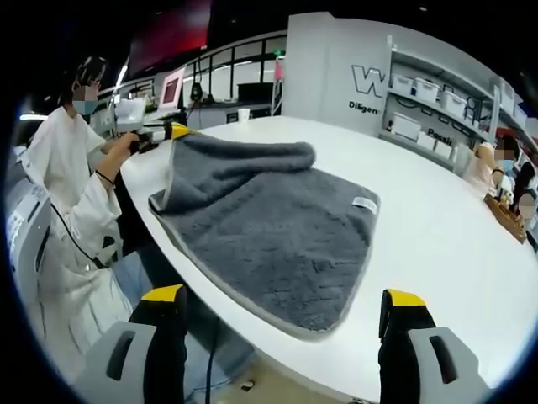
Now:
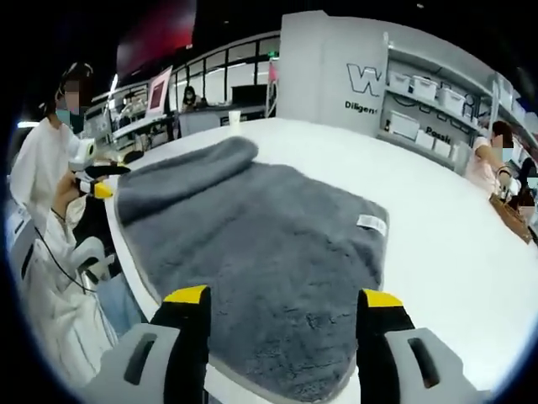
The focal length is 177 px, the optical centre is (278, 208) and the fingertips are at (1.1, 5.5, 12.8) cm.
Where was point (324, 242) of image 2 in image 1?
[325, 214]
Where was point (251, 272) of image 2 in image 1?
[269, 231]
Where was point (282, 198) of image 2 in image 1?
[291, 181]
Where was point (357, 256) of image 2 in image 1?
[351, 225]
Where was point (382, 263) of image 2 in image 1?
[372, 232]
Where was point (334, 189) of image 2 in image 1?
[334, 178]
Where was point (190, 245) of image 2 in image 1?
[217, 212]
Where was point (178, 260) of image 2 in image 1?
[208, 223]
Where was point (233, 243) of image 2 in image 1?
[253, 212]
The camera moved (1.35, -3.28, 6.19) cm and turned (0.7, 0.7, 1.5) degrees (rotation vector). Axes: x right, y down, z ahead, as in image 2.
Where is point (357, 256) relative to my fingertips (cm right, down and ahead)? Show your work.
Match in image 1: (351, 225)
Lens distortion: too large to triangulate
Estimated depth ≈ 19.7 cm
Right of the camera ≈ 9.8 cm
Down from the camera ≈ 5.9 cm
Offset = (right, down, depth) − fingertips = (9.8, 5.9, 19.7) − (1.1, 5.5, 12.8) = (8.7, 0.4, 6.9) cm
If I closed now, would that point be between the fingertips? no
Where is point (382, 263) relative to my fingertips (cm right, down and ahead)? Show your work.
Match in image 1: (372, 232)
Lens distortion: too large to triangulate
Estimated depth ≈ 18.6 cm
Right of the camera ≈ 13.0 cm
Down from the camera ≈ 6.8 cm
Offset = (right, down, depth) − fingertips = (13.0, 6.8, 18.6) − (1.1, 5.5, 12.8) = (11.9, 1.3, 5.8) cm
If I closed now, would that point be between the fingertips? no
